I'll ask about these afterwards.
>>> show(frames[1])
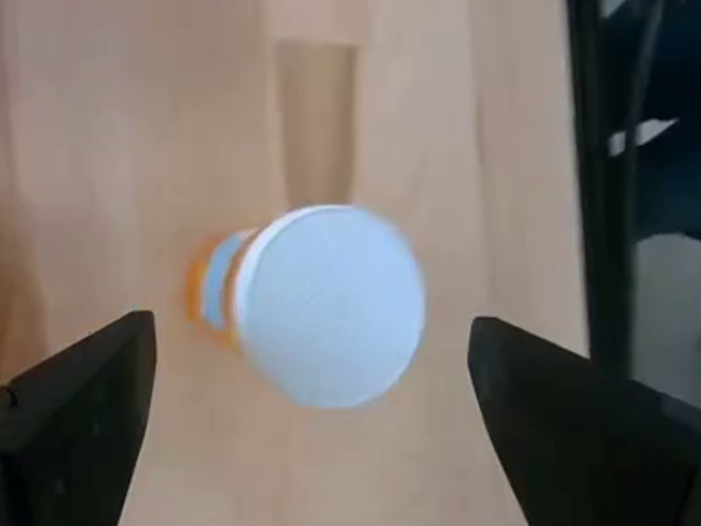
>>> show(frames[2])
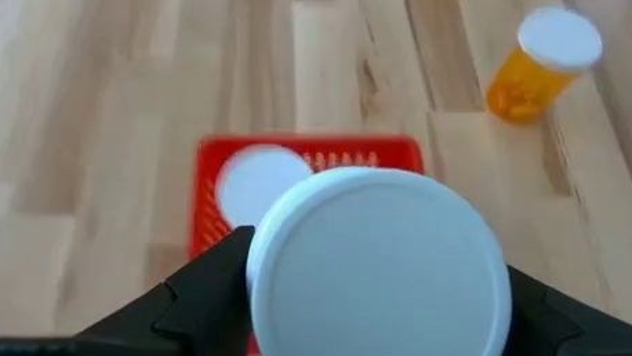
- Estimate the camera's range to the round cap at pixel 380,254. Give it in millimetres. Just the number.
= 65
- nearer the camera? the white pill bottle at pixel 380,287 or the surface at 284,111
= white pill bottle at pixel 380,287
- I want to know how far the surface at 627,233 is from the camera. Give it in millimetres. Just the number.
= 281
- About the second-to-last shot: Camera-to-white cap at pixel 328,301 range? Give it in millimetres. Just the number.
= 132
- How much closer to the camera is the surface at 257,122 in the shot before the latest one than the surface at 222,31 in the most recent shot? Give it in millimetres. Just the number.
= 142
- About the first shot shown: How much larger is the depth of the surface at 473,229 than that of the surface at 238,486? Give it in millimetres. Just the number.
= 44
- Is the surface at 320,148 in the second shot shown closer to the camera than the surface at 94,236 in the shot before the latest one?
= No.
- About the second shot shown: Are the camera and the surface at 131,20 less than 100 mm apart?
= No.
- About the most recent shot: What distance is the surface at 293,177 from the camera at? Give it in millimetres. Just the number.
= 204
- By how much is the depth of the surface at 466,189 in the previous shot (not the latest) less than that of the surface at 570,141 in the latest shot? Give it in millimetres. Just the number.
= 77
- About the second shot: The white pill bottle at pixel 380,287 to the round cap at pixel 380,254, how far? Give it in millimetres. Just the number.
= 5
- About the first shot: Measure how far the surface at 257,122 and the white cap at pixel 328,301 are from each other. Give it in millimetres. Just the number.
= 84
